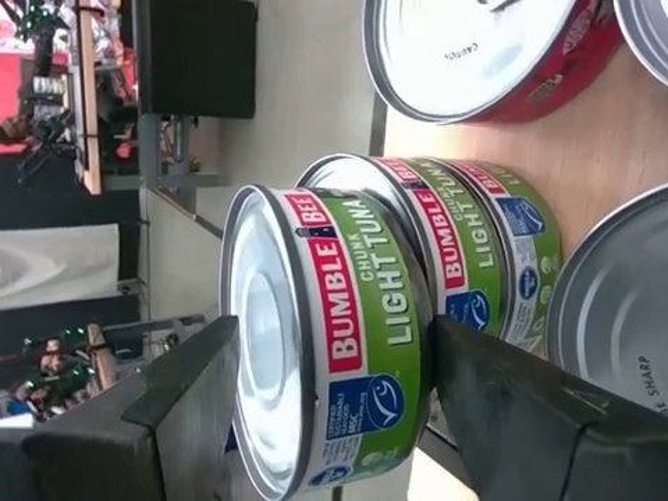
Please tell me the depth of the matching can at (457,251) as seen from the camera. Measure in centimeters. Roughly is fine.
13
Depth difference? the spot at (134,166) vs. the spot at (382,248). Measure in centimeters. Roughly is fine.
266
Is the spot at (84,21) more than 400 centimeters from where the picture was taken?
Nope.
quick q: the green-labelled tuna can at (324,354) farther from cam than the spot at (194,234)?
Nope.
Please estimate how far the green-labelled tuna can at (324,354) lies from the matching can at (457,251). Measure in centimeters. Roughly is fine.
5
